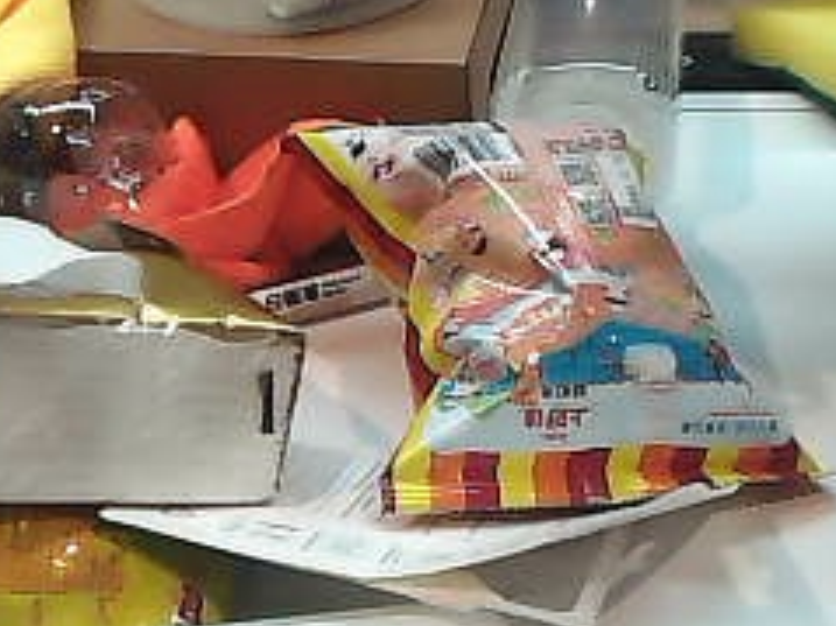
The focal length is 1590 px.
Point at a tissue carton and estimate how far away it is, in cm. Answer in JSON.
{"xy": [148, 393], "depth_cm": 45.8}
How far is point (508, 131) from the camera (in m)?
0.541
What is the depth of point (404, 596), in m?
0.471
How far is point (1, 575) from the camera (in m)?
0.454
